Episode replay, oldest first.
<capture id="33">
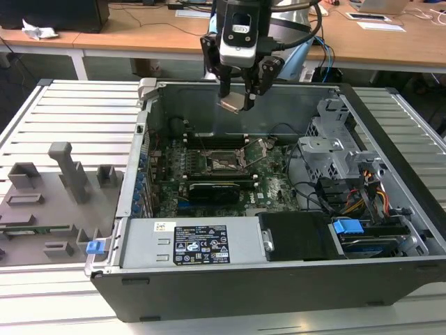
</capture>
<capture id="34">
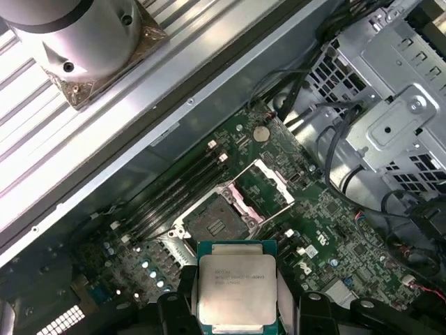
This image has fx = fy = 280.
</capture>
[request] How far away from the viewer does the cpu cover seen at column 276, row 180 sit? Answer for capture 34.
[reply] 13.0 inches.
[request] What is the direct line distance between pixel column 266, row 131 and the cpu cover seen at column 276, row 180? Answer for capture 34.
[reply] 2.4 inches.
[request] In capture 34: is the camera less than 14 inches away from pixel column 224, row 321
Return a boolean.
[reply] True
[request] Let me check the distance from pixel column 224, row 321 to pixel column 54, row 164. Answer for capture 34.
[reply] 12.8 inches.
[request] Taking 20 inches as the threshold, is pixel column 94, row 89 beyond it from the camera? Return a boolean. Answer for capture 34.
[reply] False
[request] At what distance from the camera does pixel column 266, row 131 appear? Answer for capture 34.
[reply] 13.1 inches.
